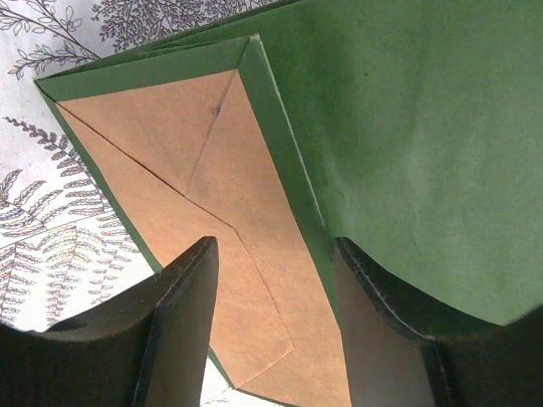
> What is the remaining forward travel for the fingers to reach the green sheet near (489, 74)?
Roughly 2.5 cm
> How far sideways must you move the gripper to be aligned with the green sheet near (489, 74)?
Right 6.3 cm
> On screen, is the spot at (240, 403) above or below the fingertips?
Below
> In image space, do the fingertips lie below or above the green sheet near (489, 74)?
Below
